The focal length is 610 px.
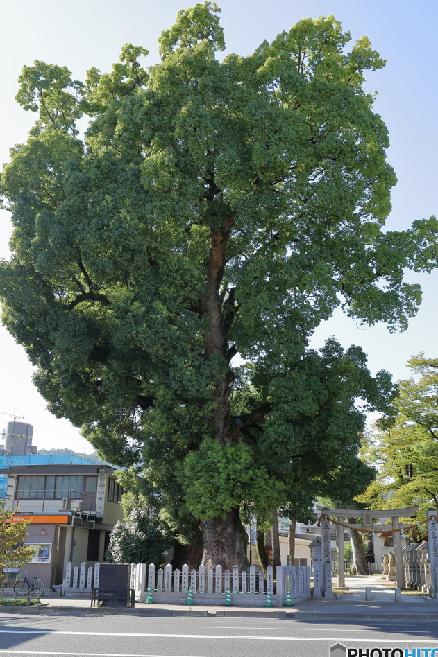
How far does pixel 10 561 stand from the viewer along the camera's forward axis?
67.1 ft

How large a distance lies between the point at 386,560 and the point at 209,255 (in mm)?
33358

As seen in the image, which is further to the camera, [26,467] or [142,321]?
[26,467]

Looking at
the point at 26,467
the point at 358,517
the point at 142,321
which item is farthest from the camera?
the point at 26,467

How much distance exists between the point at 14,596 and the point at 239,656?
1501cm

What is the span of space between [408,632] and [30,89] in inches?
956

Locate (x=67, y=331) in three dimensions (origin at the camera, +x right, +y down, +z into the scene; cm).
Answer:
(-548, 11, 2218)

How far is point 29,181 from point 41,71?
545 centimetres

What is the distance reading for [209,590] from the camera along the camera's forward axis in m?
19.9

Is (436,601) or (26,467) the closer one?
(436,601)

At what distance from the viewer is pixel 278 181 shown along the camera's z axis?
23686 millimetres

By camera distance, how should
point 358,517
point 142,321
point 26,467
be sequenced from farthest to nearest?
point 26,467, point 358,517, point 142,321

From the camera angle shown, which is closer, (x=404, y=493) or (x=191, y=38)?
(x=191, y=38)

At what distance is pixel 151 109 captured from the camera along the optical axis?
22.9 meters

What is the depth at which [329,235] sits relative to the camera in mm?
23857

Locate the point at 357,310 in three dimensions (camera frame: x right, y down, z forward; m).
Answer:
(5.25, -0.70, 23.39)

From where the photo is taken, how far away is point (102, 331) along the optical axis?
954 inches

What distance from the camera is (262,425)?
23648 millimetres

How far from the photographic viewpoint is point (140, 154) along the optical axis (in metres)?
23.9

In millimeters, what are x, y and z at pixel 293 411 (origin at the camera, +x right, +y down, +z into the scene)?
(2572, 2846, 21142)

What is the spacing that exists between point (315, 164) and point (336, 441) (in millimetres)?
10118

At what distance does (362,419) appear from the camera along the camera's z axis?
22.1 meters

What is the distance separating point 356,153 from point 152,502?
1670cm
